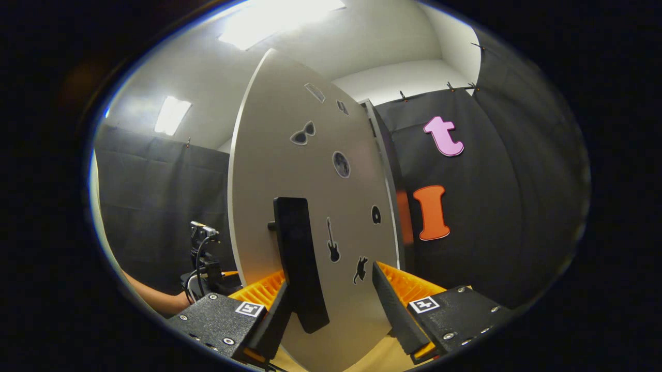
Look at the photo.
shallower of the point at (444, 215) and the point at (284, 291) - The point at (284, 291).
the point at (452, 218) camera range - 668 mm.
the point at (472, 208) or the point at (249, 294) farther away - The point at (472, 208).
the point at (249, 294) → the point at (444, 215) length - 874 mm.
